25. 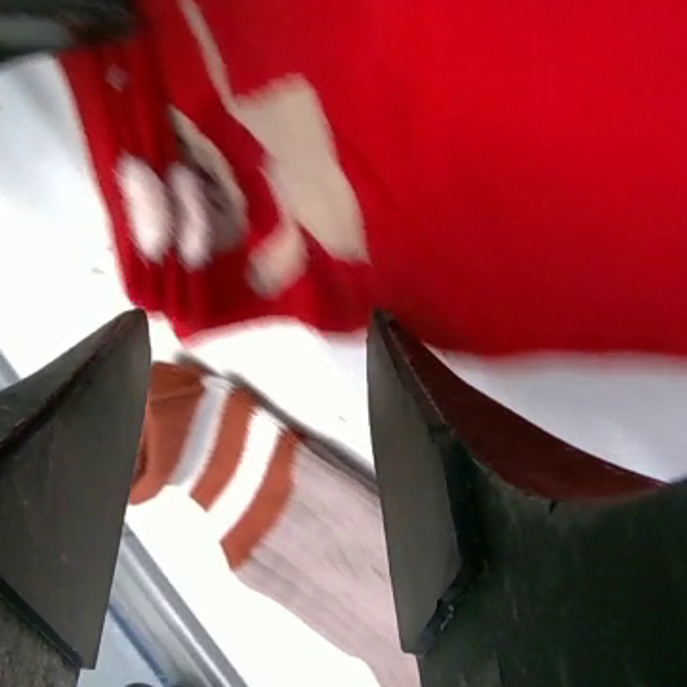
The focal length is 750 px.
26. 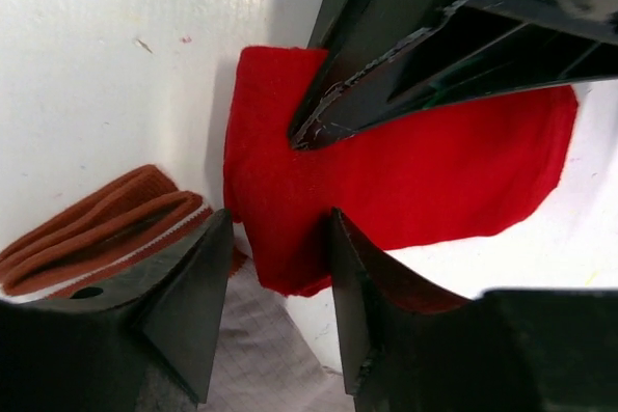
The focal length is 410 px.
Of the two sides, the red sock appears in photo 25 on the right.
